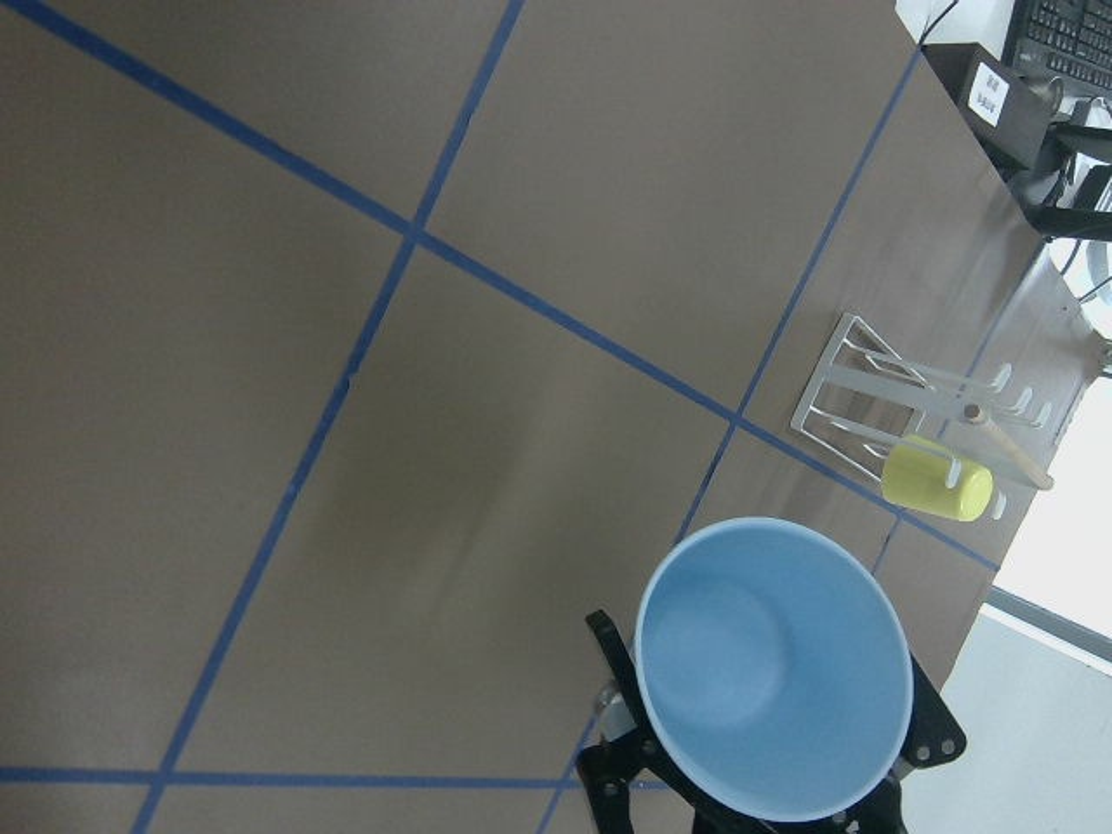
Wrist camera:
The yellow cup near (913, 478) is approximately 67 mm in width.
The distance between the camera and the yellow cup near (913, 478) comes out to 802 mm.
